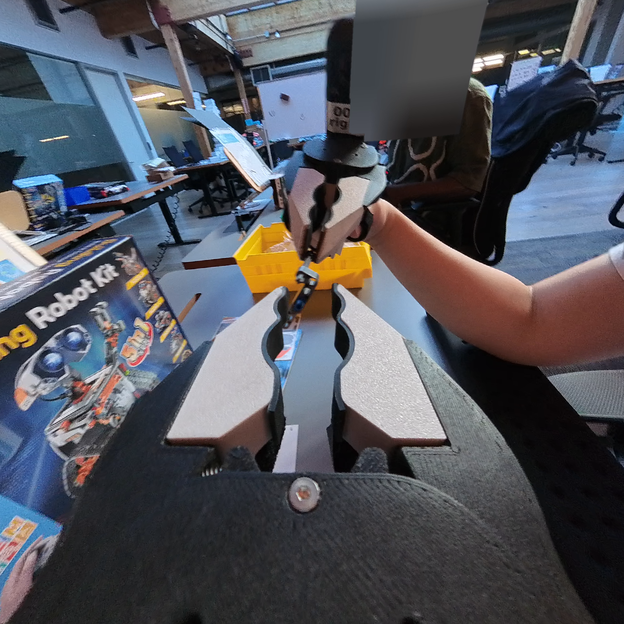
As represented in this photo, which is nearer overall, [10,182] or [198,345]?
[198,345]

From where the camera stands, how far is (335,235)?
197 mm

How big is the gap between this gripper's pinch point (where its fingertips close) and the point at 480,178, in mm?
1092

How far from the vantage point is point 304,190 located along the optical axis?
8.59 inches

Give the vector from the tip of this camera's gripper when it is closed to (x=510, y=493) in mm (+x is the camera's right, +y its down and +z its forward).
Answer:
(41, 51, -99)

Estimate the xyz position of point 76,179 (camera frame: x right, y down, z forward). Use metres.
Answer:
(-3.842, -2.156, 4.272)

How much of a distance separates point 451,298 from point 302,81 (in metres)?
3.926

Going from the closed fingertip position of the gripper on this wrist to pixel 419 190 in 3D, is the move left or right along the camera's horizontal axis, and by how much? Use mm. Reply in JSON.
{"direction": "right", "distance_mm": 409}

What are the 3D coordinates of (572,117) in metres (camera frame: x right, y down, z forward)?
(0.835, -0.622, 0.838)

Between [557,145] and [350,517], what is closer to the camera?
[350,517]

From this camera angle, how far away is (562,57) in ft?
14.309

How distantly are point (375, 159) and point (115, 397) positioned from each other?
377 mm

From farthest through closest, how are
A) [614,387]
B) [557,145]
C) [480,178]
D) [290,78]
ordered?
[557,145]
[290,78]
[480,178]
[614,387]

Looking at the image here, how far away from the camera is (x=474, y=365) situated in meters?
0.354

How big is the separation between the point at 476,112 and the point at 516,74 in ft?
9.646

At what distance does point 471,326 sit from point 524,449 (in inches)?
5.42

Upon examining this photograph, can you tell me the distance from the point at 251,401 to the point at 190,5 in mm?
7045

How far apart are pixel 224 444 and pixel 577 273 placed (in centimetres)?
39.9

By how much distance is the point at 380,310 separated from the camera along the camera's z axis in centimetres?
50.9

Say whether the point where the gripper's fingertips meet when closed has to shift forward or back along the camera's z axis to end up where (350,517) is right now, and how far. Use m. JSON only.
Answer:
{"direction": "back", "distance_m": 0.106}

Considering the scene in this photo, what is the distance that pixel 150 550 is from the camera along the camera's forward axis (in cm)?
4.3

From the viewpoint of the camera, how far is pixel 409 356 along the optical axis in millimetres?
87

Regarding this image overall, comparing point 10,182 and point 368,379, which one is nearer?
point 368,379

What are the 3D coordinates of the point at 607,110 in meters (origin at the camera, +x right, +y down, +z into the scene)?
(4.325, -2.952, 3.826)

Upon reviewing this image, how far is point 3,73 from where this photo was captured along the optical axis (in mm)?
3418

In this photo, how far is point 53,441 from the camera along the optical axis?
23.5 cm

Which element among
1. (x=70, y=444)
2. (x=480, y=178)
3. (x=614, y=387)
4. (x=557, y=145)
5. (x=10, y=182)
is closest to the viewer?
(x=70, y=444)
